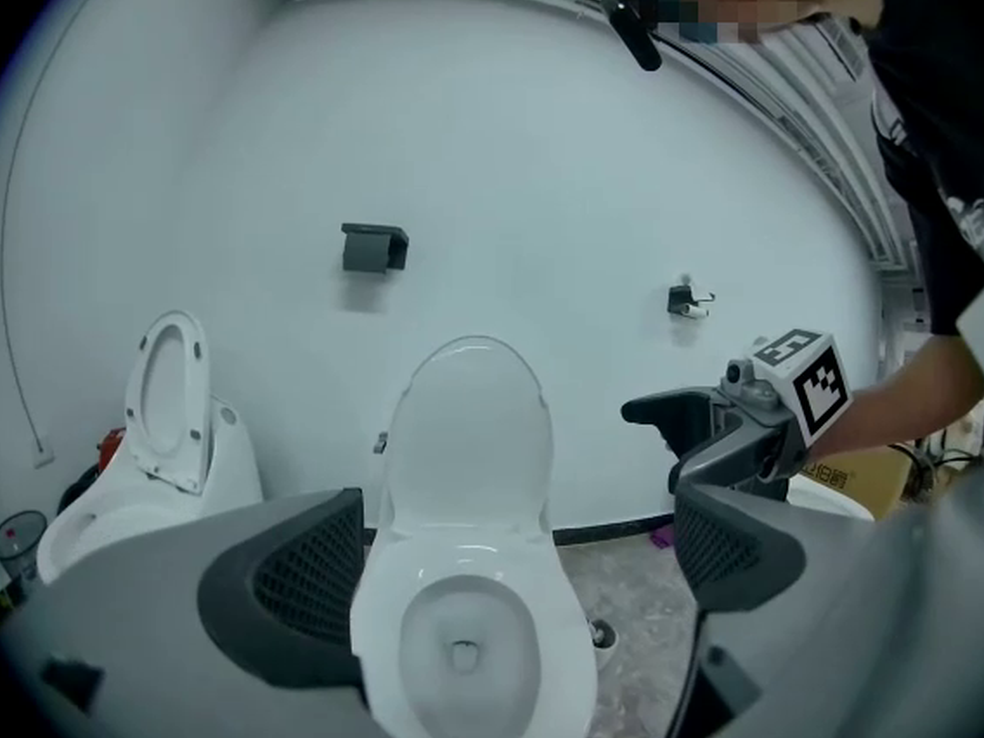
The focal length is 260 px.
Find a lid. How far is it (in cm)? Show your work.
Pixel: (470, 442)
Edge pixels: (391, 428), (551, 434)
Span in the image = sqrt((551 - 391)^2 + (434 - 428)^2) = 160 px
Physical span: about 34.1 cm
Depth = focal length * physical span / span in the image = 260 * 34.1 / 160 = 55.4 cm
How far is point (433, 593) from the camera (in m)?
0.383
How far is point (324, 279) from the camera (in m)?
0.685
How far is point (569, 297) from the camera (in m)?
0.861
